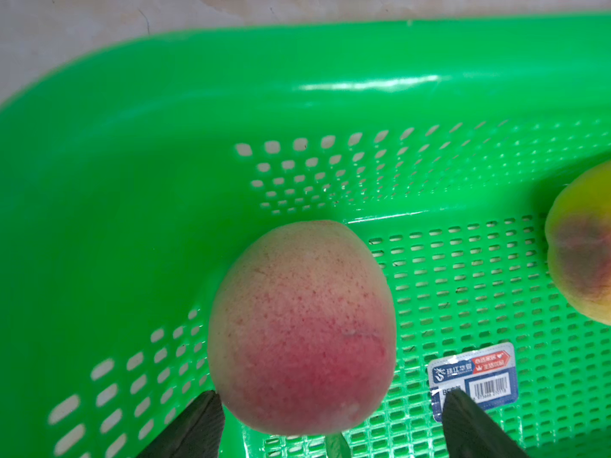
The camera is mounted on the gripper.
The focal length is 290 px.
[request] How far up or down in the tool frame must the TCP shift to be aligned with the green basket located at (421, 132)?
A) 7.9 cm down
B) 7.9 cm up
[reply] B) 7.9 cm up
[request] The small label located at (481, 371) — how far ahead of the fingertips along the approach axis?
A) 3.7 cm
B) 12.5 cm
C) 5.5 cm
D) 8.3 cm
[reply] C) 5.5 cm
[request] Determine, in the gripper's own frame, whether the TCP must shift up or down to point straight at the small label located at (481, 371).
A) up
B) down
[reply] B) down
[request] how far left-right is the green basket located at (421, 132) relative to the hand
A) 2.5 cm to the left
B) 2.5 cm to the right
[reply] B) 2.5 cm to the right
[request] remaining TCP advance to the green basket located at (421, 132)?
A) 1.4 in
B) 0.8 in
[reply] B) 0.8 in
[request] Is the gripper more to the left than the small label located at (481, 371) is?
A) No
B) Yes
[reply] B) Yes
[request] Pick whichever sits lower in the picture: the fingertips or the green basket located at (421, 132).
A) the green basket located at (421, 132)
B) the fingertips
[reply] B) the fingertips
